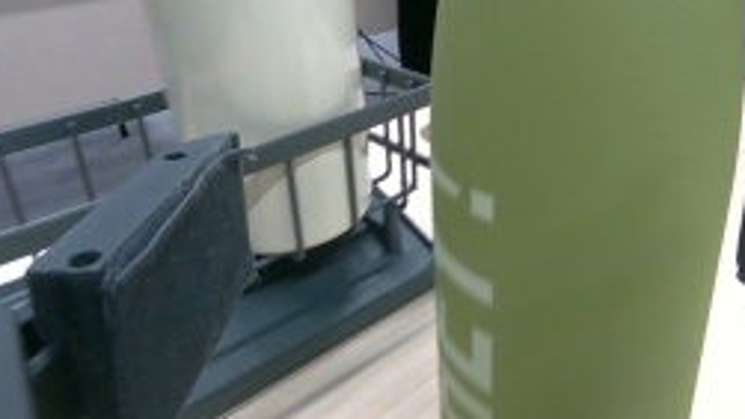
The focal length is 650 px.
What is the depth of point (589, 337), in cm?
13.6
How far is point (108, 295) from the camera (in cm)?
6.3
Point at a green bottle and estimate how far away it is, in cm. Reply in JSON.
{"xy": [592, 22], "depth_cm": 11.4}
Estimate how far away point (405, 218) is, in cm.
33.0
